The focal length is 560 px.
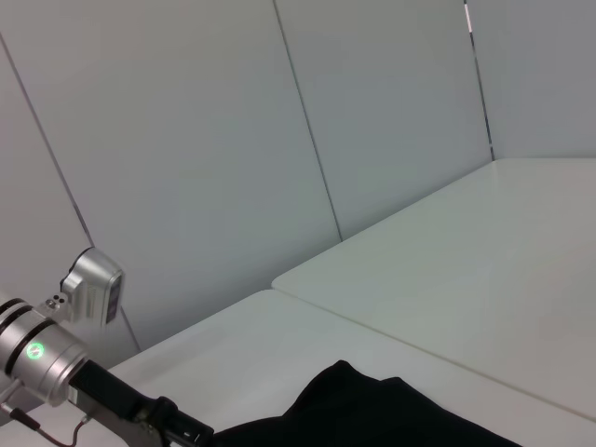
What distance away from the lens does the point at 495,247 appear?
801 mm

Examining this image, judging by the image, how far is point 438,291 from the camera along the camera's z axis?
73.2 centimetres

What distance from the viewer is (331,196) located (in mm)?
1013

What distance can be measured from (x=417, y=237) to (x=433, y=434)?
18.54 inches

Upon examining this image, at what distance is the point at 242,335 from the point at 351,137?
1.384ft

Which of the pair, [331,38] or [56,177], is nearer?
[56,177]

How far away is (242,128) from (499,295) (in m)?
0.47

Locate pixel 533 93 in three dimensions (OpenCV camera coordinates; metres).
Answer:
(0.424, -0.244, 1.051)

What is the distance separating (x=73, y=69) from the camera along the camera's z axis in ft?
2.57

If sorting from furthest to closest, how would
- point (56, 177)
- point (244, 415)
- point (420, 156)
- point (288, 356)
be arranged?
point (420, 156)
point (56, 177)
point (288, 356)
point (244, 415)

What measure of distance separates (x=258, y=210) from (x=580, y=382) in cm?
57.6

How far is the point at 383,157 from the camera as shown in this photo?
41.33 inches

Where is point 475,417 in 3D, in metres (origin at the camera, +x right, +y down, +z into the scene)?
(0.149, 0.167, 0.495)

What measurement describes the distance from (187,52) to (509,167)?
25.85 inches

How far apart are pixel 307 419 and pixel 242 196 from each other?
45.8 centimetres

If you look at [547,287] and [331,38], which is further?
[331,38]

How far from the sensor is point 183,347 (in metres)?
0.80

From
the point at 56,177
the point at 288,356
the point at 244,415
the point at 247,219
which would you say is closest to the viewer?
the point at 244,415

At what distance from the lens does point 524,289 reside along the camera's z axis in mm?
673

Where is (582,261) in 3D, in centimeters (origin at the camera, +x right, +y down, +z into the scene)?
(34.1, 4.4, 69.6)

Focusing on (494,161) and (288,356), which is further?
(494,161)

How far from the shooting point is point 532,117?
1.07 m

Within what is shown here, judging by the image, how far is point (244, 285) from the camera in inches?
37.94
